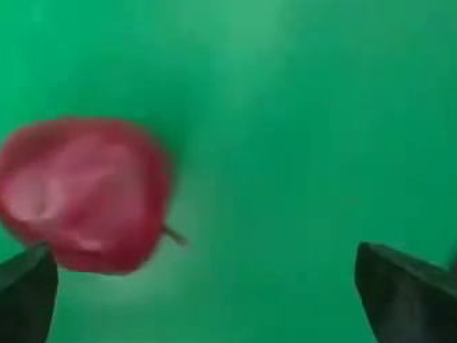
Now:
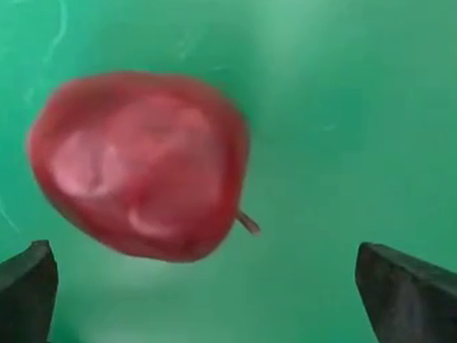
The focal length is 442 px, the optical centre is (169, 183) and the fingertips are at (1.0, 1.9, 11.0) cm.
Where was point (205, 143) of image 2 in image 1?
[130, 172]
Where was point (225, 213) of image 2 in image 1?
[151, 227]
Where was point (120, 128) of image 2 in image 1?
[60, 163]
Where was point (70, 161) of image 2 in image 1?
[20, 193]
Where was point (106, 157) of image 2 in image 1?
[50, 187]
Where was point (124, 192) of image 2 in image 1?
[65, 215]
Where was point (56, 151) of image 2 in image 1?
[9, 185]
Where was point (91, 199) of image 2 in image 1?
[39, 223]
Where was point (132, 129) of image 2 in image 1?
[70, 164]
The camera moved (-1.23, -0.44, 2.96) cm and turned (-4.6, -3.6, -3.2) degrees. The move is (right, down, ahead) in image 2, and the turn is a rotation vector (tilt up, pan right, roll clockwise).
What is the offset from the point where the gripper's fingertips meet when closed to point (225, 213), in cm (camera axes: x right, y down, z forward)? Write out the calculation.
In image 1: (151, 227)
Lens distortion: small
Without the rotation = (151, 227) rotated by (4.6, 3.6, 3.2) degrees = (177, 191)
Disparity in x = 177 - 225 = -48 px
Pixels from centre = 177 - 169 = 8 px
Depth = (focal length · move right - pixels from centre · move ahead) / disparity = (442 · (-1.23) - 8 · 2.96) / (-48) = (-543.66 - 23.68) / (-48) = -567.34 / (-48) = 11.8 cm
Right of the camera = (x - centre x) · depth / focal length = (225 - 169) · 11.8 / 442 = 1.5 cm
Down from the camera = (y - centre y) · depth / focal length = (213 - 183) · 11.8 / 442 = 0.8 cm
From the fingertips = (right, down, depth) - fingertips = (1.5, 0.8, 11.8) - (1.0, 1.9, 11.0) = (0.5, -1.1, 0.8) cm
Is that point where the fingertips would close? maybe
